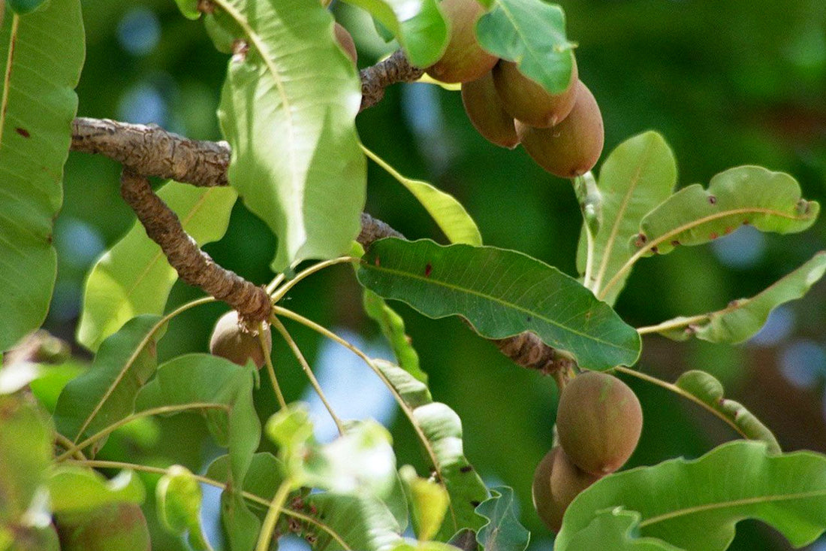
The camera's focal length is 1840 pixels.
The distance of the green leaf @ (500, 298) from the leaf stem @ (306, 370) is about 0.094 m.
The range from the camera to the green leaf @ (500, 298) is 0.791 m.
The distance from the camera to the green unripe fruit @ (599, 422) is 0.804 m.
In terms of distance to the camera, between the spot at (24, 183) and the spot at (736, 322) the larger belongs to the spot at (736, 322).
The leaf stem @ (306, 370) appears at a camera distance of 0.814 m.
